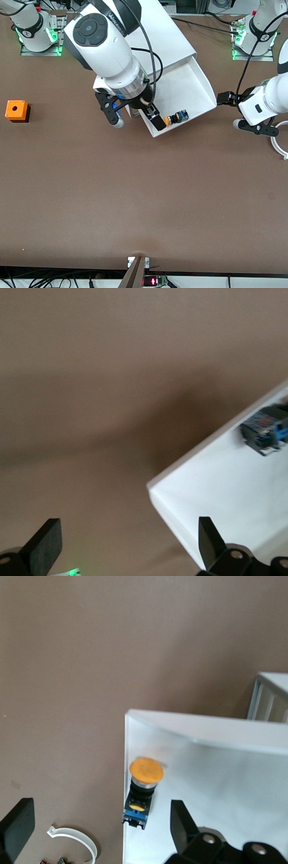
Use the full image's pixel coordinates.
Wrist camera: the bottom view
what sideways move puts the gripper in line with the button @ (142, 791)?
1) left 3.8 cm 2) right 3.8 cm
2) right 3.8 cm
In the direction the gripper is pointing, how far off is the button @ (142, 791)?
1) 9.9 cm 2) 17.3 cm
1) 9.9 cm
